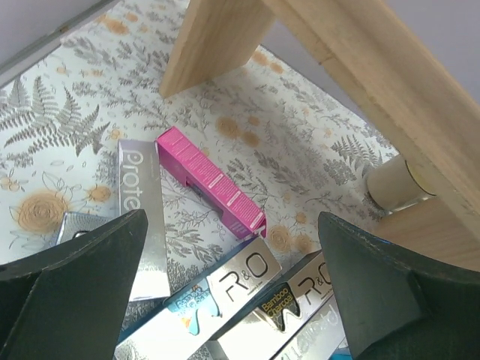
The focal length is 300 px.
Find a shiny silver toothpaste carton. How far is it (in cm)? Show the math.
Position in the image: (193, 314)
Edges: (181, 289), (218, 329)
Apparent span = √((218 - 181)² + (329 - 289)²) = 54 px
True span ≈ 5.1 cm
Distance from the camera = focal length · true span / apparent span = 300 · 5.1 / 54 = 28.3 cm
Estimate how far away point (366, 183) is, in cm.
54.2
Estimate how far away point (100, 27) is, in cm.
42.3
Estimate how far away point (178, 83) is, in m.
0.409
